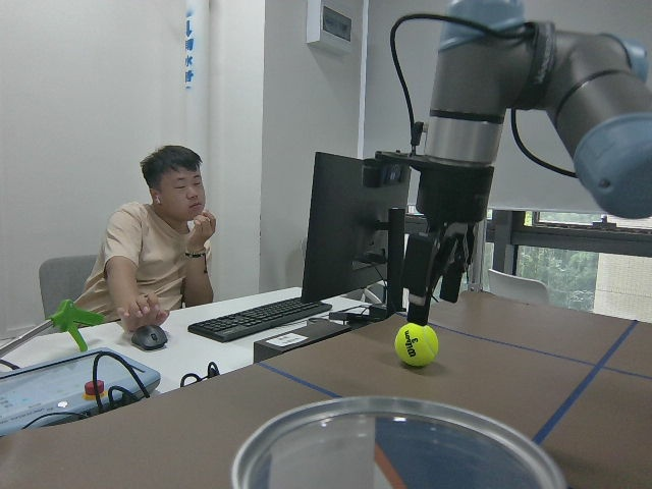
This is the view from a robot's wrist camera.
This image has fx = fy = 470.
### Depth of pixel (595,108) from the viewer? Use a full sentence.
The depth of pixel (595,108) is 39.4 cm.

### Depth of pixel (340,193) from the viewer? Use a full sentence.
The depth of pixel (340,193) is 103.9 cm.

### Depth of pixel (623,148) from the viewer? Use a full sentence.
The depth of pixel (623,148) is 36.0 cm.

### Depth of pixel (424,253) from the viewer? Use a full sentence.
The depth of pixel (424,253) is 46.5 cm.

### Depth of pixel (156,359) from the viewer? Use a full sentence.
The depth of pixel (156,359) is 101.5 cm.

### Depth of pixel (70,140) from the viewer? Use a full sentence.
The depth of pixel (70,140) is 222.4 cm.

